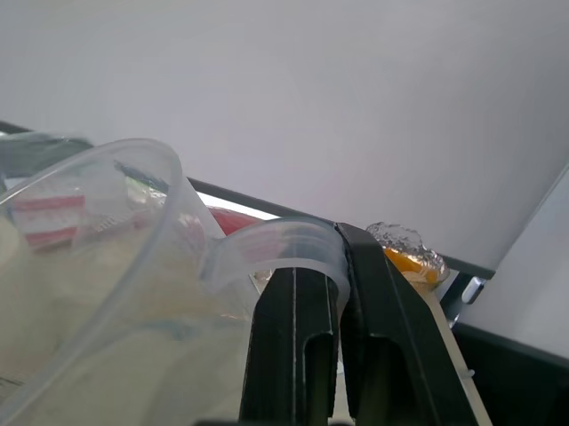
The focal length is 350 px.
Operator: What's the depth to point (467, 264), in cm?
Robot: 81.0
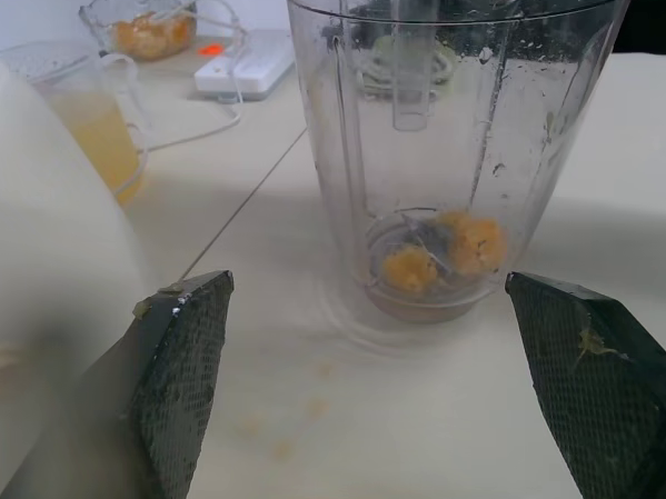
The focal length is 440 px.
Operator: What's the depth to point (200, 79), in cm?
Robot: 48.2
